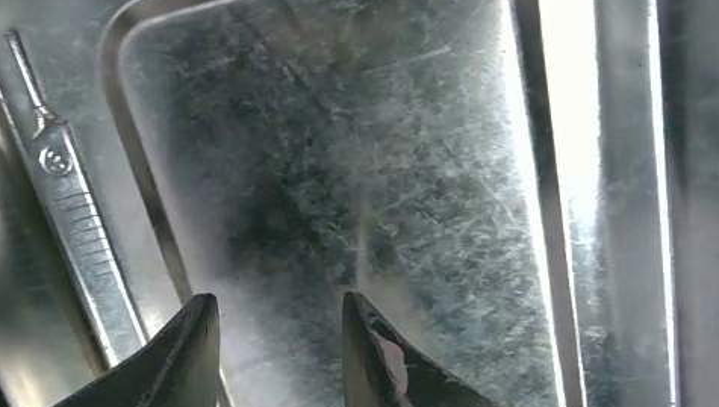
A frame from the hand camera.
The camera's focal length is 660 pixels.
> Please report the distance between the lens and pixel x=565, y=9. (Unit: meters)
0.150 m
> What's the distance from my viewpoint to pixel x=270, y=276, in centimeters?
16.2 cm
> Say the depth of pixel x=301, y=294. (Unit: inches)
6.5 in
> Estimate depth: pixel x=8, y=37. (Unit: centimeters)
13.8 cm
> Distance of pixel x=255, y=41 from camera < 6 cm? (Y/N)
N
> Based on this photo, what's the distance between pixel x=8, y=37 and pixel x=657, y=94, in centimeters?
14.8 cm
